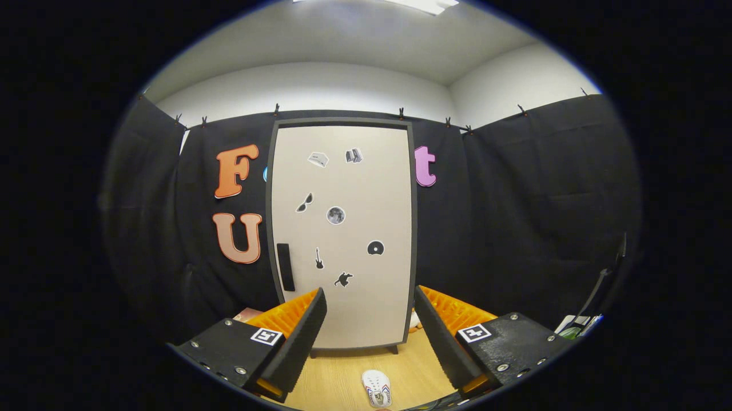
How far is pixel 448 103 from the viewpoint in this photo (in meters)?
1.667

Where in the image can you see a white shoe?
(377,388)

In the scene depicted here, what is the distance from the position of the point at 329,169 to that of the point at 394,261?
0.307 m

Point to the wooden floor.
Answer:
(337, 379)

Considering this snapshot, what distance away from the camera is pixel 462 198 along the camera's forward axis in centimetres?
114.0

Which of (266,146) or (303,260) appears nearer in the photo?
(303,260)

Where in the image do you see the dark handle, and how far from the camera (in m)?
(285, 266), 0.395 m

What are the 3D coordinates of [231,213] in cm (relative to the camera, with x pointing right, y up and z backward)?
(-70.4, -0.5, -76.3)

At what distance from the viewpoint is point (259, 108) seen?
113.7 centimetres

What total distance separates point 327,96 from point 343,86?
232mm

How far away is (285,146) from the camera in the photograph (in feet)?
1.331

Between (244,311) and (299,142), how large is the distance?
2.741 feet

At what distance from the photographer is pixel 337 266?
435 millimetres

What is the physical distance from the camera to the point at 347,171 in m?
0.438

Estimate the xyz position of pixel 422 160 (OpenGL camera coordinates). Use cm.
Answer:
(31.7, 37.5, -108.9)

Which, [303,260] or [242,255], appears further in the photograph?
[242,255]

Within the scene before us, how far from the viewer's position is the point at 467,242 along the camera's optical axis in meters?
1.147

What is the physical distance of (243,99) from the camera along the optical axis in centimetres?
107.8

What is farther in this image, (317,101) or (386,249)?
(317,101)

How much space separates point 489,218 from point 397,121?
94.8cm

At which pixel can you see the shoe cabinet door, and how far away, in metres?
[343,228], 0.437 metres
